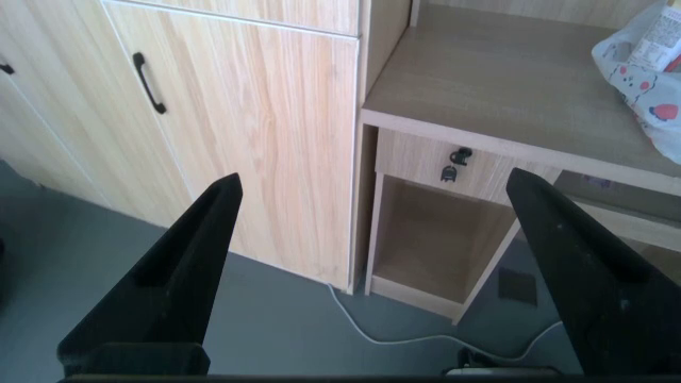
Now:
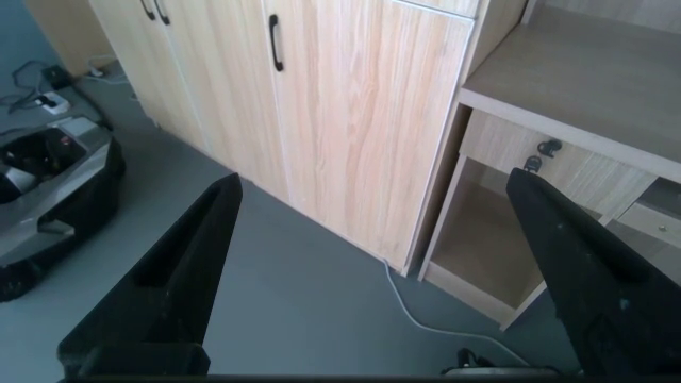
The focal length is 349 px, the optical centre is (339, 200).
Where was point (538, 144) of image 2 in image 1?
[450, 154]
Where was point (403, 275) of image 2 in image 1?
[349, 293]
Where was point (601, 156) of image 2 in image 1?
[510, 158]
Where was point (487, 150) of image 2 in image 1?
[402, 165]
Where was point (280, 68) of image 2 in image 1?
[162, 110]
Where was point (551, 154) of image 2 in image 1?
[464, 162]
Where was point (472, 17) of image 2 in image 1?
[356, 35]
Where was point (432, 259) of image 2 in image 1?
[374, 273]
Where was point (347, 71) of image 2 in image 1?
[237, 105]
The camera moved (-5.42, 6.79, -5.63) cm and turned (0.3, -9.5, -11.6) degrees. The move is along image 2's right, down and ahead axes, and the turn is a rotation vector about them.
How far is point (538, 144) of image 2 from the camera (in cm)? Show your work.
In image 1: (450, 154)
Lens distortion: small
With the camera's turn undone = (450, 154) rotated by (-0.3, 9.5, 11.6) degrees = (525, 184)
Parallax in y = 184 - 144 = 40 px
Pixels from centre = 184 - 200 = -16 px
Depth = (focal length * move down - pixels from centre * move ahead) / parallax = (349 * 6.79 - (-16) * (-5.63)) / 40 = (2369.71 - 90.08) / 40 = 2279.63 / 40 = 57.0 cm
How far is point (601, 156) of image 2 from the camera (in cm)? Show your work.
In image 1: (510, 158)
Lens distortion: small
With the camera's turn undone = (510, 158) rotated by (-0.3, 9.5, 11.6) degrees = (594, 201)
Parallax in y = 201 - 156 = 45 px
Pixels from centre = 201 - 200 = 1 px
Depth = (focal length * move down - pixels from centre * move ahead) / parallax = (349 * 6.79 - 1 * (-5.63)) / 45 = (2369.71 - (-5.63)) / 45 = 2375.34 / 45 = 52.8 cm
